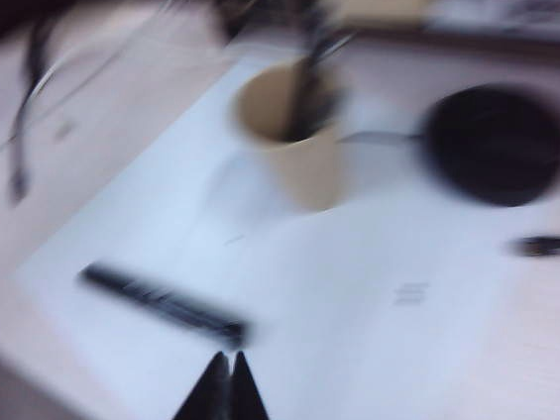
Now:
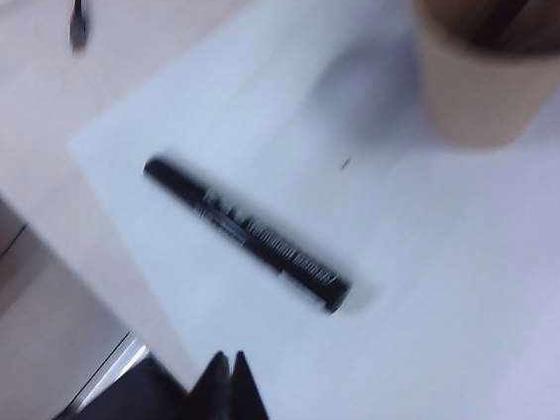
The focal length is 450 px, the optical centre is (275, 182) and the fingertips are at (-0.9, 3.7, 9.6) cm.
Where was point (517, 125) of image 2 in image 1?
[334, 185]
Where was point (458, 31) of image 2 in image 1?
[272, 136]
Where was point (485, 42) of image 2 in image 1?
[289, 137]
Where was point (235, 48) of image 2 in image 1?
[142, 177]
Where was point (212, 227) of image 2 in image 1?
[138, 309]
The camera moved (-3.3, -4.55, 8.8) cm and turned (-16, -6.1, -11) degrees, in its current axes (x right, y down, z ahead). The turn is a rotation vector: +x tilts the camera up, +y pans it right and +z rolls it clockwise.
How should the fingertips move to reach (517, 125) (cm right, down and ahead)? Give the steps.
In image 1: (334, 185)
Lens distortion: small
With the camera's turn undone = (334, 185) rotated by (16, 6.1, 11) degrees = (397, 73)
Parallax in x = 397 - 517 = -120 px
Pixels from centre = 397 - 275 = 122 px
Depth = (focal length * move right - pixels from centre * move ahead) / parallax = (450 * (-3.3) - 122 * 8.8) / (-120) = (-1485 - 1073.6) / (-120) = -2558.6 / (-120) = 21.3 cm
Right of the camera = (x - centre x) * depth / focal length = (517 - 275) * 21.3 / 450 = 11.5 cm
Down from the camera = (y - centre y) * depth / focal length = (125 - 182) * 21.3 / 450 = -2.7 cm
From the fingertips = (right, down, depth) - fingertips = (11.5, -2.7, 21.3) - (-0.9, 3.7, 9.6) = (12.4, -6.4, 11.7) cm
Between the fingers? no
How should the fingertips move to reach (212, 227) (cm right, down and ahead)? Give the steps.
In image 1: (138, 309)
Lens distortion: small
With the camera's turn undone = (138, 309) rotated by (16, 6.1, 11) degrees = (184, 157)
Parallax in y = 157 - 227 = -70 px
Pixels from centre = 157 - 182 = -25 px
Depth = (focal length * move down - pixels from centre * move ahead) / parallax = (450 * (-4.55) - (-25) * 8.8) / (-70) = (-2047.5 - (-220)) / (-70) = -1827.5 / (-70) = 26.1 cm
Right of the camera = (x - centre x) * depth / focal length = (212 - 275) * 26.1 / 450 = -3.7 cm
Down from the camera = (y - centre y) * depth / focal length = (227 - 182) * 26.1 / 450 = 2.6 cm
From the fingertips = (right, down, depth) - fingertips = (-3.7, 2.6, 26.1) - (-0.9, 3.7, 9.6) = (-2.8, -1.1, 16.5) cm
Between the fingers? no
